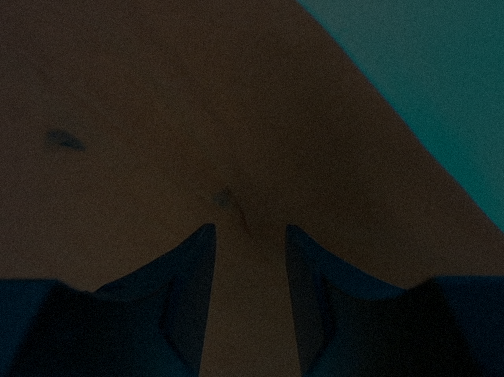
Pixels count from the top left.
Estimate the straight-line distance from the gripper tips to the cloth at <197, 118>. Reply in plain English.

It's 6.4cm.

